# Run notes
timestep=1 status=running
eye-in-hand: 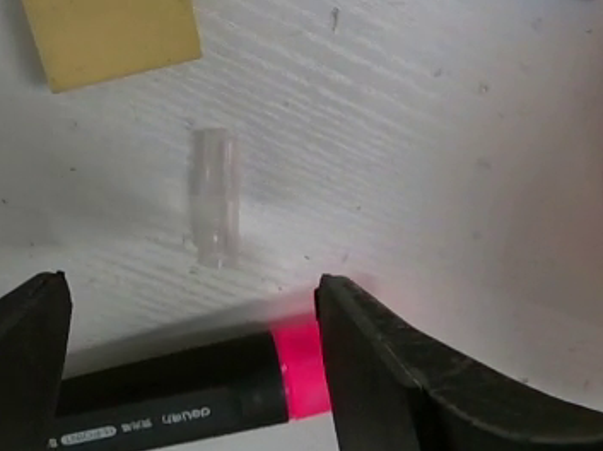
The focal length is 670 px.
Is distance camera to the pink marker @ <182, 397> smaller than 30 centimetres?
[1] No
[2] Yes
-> 2
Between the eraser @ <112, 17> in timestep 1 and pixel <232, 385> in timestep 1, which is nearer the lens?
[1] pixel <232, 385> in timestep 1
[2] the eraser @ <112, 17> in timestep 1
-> 2
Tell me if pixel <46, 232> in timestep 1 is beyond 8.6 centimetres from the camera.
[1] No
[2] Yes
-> 2
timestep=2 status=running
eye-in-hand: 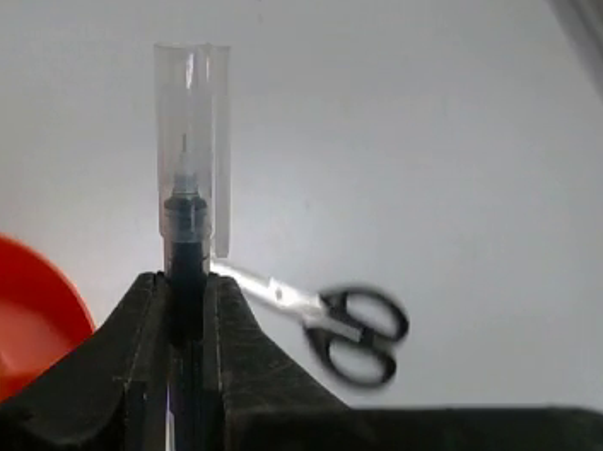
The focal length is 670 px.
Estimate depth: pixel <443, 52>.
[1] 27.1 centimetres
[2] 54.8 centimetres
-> 2
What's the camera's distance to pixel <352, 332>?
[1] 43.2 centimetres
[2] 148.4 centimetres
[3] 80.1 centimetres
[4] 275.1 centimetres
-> 1
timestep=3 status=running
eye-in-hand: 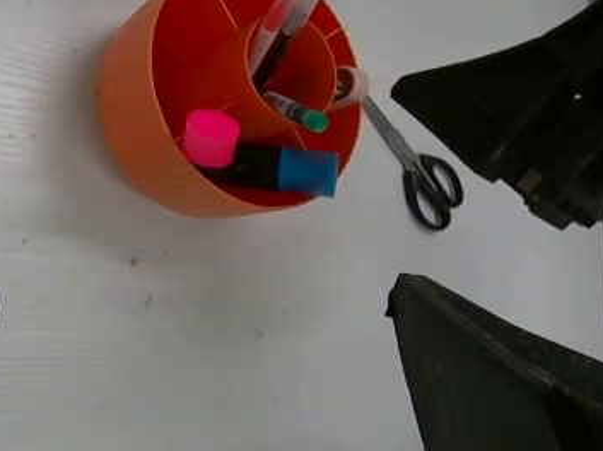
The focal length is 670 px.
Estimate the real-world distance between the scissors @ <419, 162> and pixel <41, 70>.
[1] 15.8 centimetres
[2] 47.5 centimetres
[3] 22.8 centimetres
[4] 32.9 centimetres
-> 4
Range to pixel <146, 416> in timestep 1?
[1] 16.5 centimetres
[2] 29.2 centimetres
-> 1
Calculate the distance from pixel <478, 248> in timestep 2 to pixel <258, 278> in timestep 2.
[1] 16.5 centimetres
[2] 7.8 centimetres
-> 1
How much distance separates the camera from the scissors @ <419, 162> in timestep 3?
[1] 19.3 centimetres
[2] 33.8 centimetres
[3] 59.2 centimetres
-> 3
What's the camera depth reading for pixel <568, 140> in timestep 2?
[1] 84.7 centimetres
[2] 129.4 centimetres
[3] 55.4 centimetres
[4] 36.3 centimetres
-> 3
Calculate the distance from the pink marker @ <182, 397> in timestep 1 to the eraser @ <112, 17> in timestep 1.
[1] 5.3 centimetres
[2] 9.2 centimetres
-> 2
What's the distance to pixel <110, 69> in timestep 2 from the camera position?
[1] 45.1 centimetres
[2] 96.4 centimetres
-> 1
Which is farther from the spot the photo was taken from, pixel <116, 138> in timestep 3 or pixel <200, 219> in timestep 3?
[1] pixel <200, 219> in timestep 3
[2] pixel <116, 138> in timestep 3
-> 1
